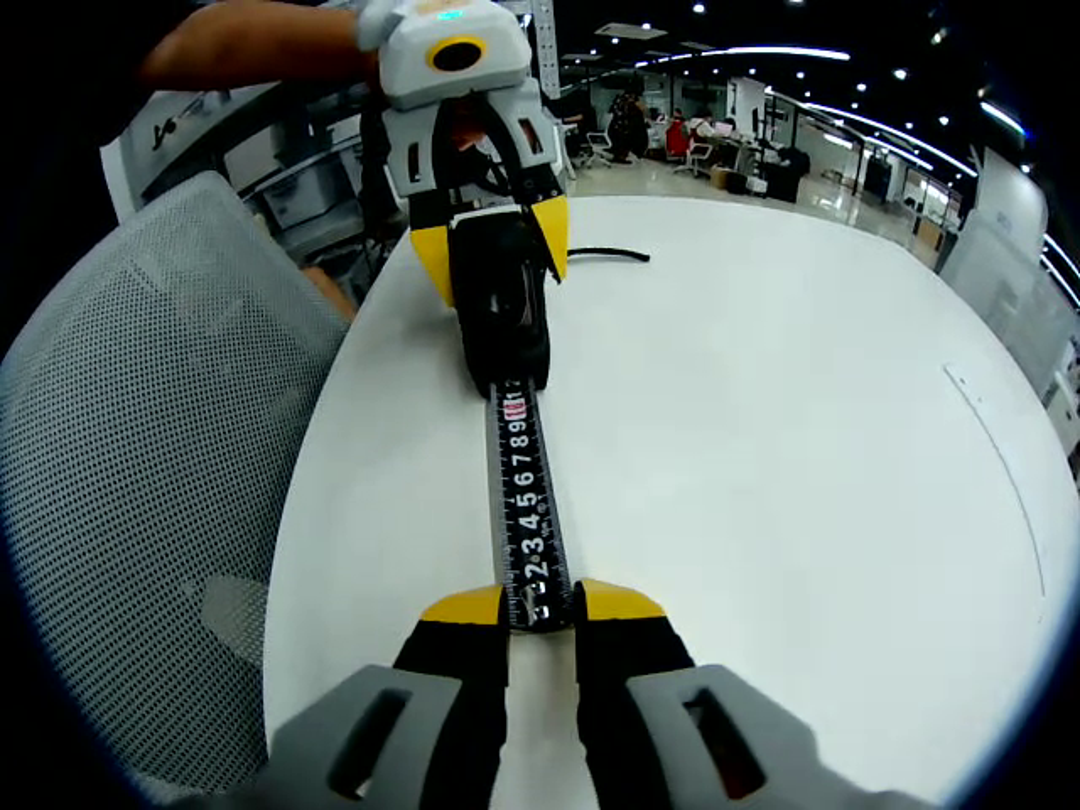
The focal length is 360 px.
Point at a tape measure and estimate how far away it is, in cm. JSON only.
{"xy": [537, 583], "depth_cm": 11.7}
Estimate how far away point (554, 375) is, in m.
0.204
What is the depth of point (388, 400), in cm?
20.0
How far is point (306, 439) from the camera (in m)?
0.184
